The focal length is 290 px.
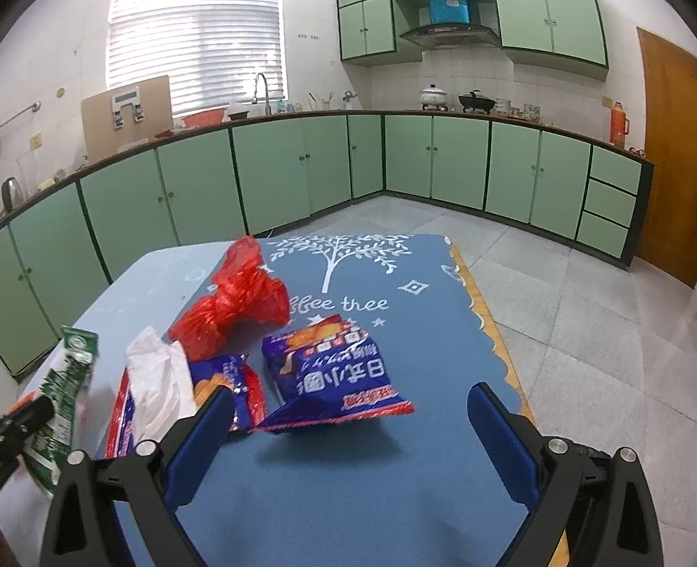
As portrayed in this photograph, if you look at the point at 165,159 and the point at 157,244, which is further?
the point at 157,244

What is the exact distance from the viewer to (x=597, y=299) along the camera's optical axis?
106.9cm

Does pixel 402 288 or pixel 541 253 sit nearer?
pixel 402 288

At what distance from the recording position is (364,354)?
0.542ft

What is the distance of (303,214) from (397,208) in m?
0.762

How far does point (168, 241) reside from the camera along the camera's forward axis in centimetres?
133.4

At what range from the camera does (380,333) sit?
250mm

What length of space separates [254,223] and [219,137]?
0.585m

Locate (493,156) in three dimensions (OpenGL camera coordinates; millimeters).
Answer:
(1011, 914, -1722)

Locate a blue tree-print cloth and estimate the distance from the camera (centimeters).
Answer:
(351,476), 14.2 centimeters

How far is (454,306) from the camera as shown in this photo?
27.7cm

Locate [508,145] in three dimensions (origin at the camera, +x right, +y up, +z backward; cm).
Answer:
(108.3, 96.6, -160.4)

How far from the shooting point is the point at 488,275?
1.294 metres

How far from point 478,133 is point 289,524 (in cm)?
221.9

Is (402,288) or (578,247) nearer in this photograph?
(402,288)

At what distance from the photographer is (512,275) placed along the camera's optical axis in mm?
1285

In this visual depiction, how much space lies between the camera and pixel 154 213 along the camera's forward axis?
121.8 centimetres

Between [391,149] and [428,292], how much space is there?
2323 millimetres
